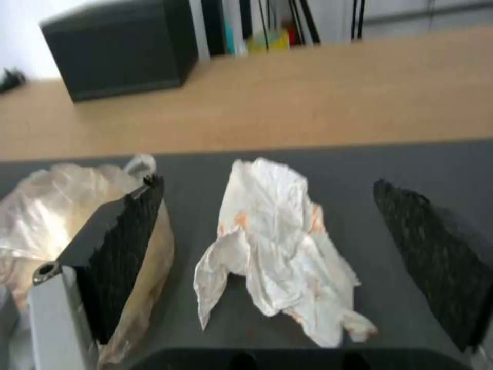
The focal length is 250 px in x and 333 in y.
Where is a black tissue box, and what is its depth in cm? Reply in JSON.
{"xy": [117, 48], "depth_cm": 37.9}
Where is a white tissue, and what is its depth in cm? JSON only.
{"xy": [272, 242], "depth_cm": 14.8}
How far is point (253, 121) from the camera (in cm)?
28.8
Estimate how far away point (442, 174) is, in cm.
18.8
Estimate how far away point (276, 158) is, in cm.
23.4
